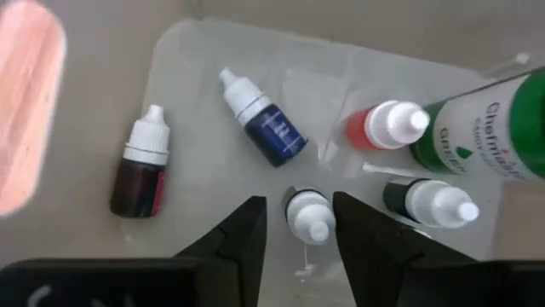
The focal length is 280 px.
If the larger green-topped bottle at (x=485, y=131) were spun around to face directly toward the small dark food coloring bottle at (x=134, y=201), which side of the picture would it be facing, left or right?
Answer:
Left.
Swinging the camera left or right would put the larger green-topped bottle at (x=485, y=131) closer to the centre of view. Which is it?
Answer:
Right.
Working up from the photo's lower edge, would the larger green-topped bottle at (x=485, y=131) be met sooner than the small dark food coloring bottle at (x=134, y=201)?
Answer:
No.
